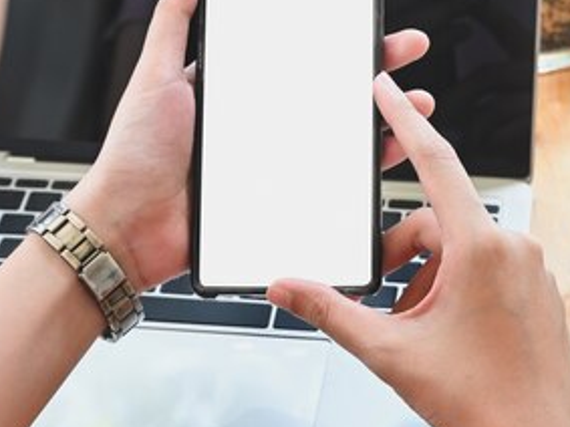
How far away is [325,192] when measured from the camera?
2.56ft

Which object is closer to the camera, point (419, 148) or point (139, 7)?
point (419, 148)

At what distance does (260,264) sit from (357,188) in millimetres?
69

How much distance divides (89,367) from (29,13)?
26 centimetres

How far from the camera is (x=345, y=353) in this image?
2.67 feet

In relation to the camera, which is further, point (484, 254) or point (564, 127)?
point (564, 127)

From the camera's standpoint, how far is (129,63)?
943 mm

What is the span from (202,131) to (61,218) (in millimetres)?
94

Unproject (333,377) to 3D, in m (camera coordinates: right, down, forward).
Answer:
(0.03, 0.09, 0.80)

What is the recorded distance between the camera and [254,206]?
2.57 ft

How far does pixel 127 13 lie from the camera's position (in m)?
0.94

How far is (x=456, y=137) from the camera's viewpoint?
0.92m

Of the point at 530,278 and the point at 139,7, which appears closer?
the point at 530,278

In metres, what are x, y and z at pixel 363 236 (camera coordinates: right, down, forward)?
(0.04, 0.01, 0.78)

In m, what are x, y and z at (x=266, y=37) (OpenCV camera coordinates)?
(-0.01, -0.10, 0.80)

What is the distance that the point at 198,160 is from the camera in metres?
0.80

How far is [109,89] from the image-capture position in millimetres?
949

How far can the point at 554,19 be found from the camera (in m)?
1.00

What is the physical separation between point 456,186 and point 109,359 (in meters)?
0.25

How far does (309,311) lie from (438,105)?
0.25 m

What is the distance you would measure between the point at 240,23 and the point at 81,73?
0.19m
